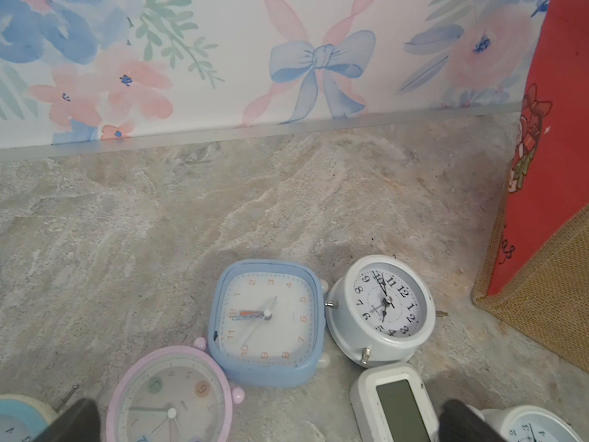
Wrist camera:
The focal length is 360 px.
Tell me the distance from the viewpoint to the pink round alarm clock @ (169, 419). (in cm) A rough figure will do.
25 cm
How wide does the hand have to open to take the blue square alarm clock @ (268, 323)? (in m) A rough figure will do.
0.09 m
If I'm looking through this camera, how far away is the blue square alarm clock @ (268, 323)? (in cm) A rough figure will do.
28 cm
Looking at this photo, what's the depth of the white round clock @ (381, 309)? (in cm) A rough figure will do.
30 cm
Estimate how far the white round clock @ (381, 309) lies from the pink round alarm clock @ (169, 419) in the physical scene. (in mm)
182 mm
